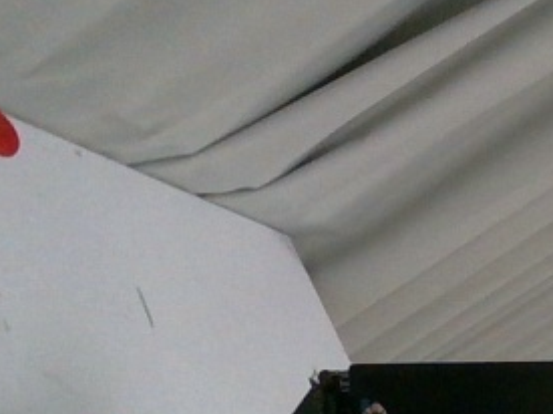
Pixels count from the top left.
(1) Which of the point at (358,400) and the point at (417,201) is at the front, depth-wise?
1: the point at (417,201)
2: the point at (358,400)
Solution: 2
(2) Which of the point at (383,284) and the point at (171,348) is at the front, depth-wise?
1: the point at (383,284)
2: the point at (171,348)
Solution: 2
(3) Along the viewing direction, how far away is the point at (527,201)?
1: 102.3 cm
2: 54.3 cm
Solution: 1
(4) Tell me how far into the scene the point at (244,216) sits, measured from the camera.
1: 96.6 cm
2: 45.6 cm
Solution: 1
